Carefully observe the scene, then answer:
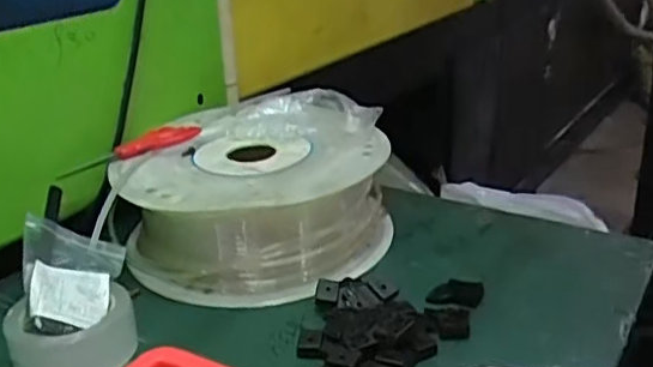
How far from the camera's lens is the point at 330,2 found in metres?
1.283

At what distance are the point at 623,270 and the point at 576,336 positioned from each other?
0.120m

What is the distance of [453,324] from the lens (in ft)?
2.099

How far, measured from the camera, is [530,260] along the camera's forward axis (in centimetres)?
70.6

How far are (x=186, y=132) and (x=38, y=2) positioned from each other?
220 millimetres

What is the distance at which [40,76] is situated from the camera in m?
0.747

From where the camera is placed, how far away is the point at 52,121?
772 mm

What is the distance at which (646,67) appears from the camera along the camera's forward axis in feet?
8.665

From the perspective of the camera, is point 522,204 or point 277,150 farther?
point 522,204

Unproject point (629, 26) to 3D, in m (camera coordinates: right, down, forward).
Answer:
(1.038, -0.535, 2.398)

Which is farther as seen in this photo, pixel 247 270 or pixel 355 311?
pixel 247 270

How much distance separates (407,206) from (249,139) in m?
0.207

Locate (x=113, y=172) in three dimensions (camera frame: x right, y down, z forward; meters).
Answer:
(-0.230, -0.012, 0.754)

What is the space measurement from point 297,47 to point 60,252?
36.14 inches

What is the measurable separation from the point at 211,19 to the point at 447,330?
523 mm

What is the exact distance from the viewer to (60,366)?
1.905ft

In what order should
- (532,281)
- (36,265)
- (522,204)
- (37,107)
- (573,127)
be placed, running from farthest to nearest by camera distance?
(573,127) > (522,204) > (37,107) > (532,281) > (36,265)

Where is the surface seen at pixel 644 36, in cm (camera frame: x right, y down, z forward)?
(112.5, -52.0, 248.1)

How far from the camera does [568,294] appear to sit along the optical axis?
664mm

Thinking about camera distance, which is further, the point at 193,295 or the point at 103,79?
the point at 103,79

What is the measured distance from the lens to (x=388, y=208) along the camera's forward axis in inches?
33.58

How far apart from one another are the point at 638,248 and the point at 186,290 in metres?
0.472

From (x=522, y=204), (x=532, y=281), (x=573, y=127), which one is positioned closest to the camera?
(x=532, y=281)
